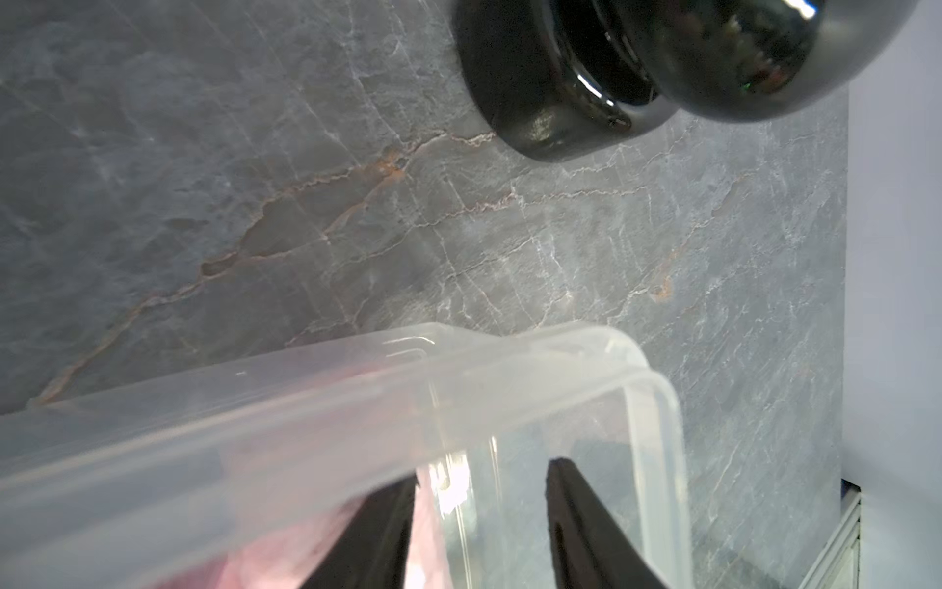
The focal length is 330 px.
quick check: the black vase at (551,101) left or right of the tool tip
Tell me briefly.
Looks like right.

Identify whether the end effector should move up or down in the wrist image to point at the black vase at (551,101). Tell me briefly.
Up, in its own frame.

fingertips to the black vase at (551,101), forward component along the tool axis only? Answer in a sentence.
I'd say 6.7 cm.

